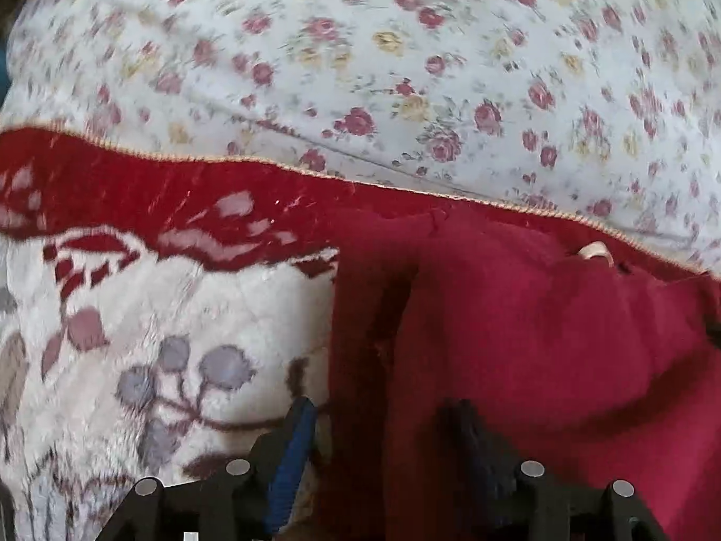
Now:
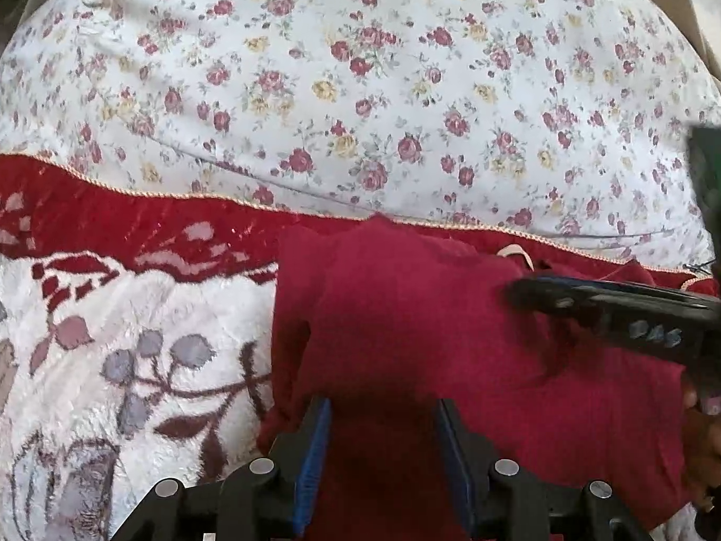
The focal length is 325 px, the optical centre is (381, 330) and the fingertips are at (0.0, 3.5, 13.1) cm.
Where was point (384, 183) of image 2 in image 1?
[457, 154]
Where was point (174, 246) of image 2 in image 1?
[204, 222]
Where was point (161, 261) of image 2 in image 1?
[189, 243]
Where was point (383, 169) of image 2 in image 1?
[456, 139]
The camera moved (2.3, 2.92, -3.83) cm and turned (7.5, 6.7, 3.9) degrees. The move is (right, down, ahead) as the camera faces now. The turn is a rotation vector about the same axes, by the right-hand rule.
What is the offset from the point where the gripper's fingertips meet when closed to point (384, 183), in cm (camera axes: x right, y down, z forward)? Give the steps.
Same point in image 1: (457, 154)
Lens distortion: too large to triangulate
Estimated depth ≈ 31.1 cm
Right of the camera ≈ 0.4 cm
Down from the camera ≈ -15.2 cm
Offset = (right, down, depth) - fingertips = (0.4, -15.2, 31.1) - (0.0, 3.5, 13.1) = (0.4, -18.7, 18.0) cm
Between the fingers? no
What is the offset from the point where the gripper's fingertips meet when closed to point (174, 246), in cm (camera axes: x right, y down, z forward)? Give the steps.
Same point in image 1: (204, 222)
Lens distortion: too large to triangulate
Estimated depth ≈ 21.6 cm
Right of the camera ≈ -16.6 cm
Down from the camera ≈ -6.8 cm
Offset = (right, down, depth) - fingertips = (-16.6, -6.8, 21.6) - (0.0, 3.5, 13.1) = (-16.6, -10.3, 8.5) cm
Between the fingers? no
